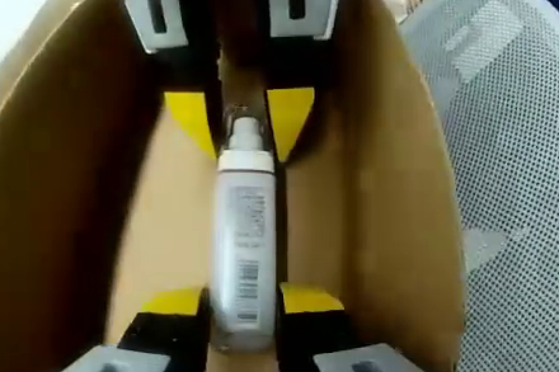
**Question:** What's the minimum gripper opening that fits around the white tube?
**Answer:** roughly 2.7 cm

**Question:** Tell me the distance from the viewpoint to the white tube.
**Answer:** roughly 10.4 cm

